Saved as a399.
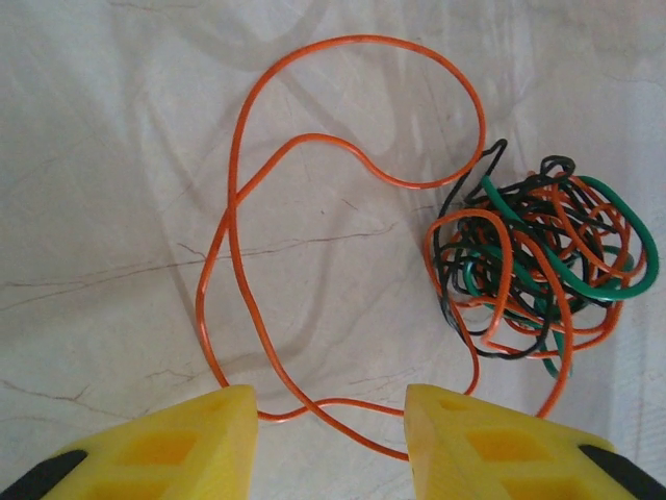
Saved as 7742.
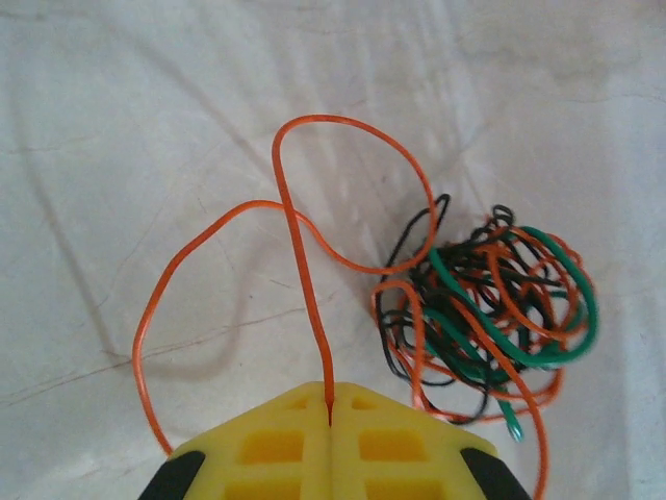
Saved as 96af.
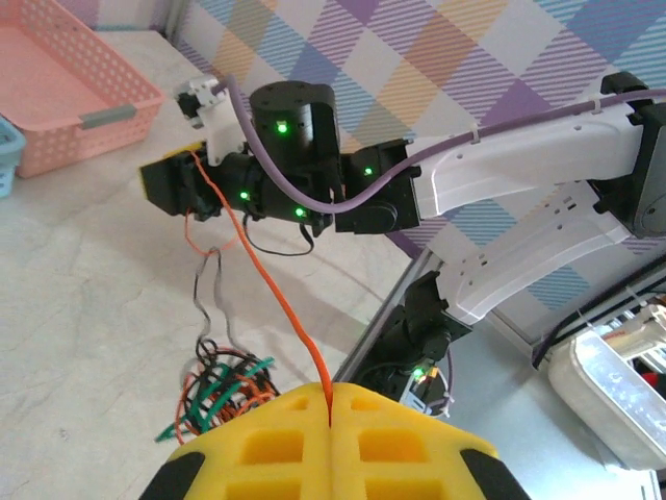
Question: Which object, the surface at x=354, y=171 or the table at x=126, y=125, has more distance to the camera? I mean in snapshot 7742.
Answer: The surface at x=354, y=171 is farther.

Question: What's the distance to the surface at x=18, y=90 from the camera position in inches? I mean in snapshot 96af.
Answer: Somewhere near 21.6 inches.

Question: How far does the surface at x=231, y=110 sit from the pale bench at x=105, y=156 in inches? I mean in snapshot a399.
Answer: That's roughly 1.2 inches.

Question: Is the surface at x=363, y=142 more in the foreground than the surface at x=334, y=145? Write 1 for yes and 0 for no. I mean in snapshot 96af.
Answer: 0

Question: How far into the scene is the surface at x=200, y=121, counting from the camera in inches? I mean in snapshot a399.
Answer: Somewhere near 3.6 inches.

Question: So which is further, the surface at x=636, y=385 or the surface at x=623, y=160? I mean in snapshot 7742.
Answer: The surface at x=636, y=385 is further.

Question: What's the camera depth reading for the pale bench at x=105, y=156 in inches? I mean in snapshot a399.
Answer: I'd say 3.2 inches.

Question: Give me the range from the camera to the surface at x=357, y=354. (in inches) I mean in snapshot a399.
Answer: Somewhere near 5.1 inches.

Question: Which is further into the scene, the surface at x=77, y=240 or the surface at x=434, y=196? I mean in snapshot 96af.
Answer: Farther: the surface at x=77, y=240

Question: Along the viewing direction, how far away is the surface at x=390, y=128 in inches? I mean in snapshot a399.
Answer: Approximately 4.9 inches.

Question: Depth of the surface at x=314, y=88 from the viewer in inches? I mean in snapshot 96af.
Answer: Looks like 13.1 inches.

